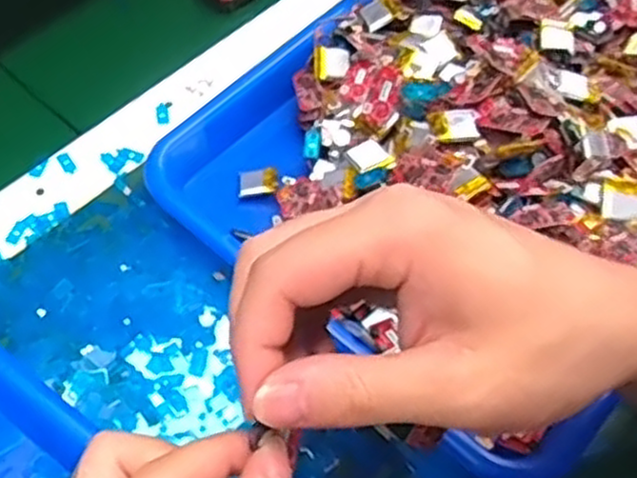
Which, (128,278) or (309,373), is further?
(128,278)

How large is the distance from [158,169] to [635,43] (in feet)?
1.01

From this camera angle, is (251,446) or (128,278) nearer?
(251,446)

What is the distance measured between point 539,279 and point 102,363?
21.8cm

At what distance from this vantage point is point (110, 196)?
1.326ft

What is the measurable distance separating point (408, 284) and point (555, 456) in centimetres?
18.5

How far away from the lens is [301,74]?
1.401 ft

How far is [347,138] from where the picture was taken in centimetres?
40.6

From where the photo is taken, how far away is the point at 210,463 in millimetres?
224

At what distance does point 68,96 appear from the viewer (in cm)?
52.9

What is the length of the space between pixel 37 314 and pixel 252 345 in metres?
0.19

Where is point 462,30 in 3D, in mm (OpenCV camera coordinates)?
(81, -125, 459)

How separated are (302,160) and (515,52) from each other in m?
0.13

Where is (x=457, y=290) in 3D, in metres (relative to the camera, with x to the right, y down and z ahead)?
(0.036, 0.014, 0.215)

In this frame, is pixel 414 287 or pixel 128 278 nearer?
pixel 414 287

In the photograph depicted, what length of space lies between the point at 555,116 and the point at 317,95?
124 millimetres

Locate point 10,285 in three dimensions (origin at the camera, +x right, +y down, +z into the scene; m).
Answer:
(-0.165, 0.025, 0.367)

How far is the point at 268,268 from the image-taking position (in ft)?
0.72

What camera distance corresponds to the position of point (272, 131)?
423 millimetres

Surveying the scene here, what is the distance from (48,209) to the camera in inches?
15.46

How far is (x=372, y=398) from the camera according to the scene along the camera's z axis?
21.6cm
